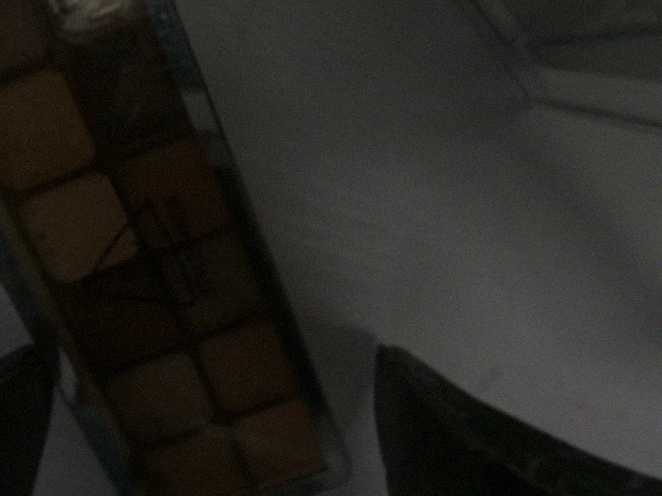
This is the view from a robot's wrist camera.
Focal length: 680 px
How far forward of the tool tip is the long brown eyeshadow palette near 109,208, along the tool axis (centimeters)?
1.1 centimeters
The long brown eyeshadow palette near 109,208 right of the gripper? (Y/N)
N
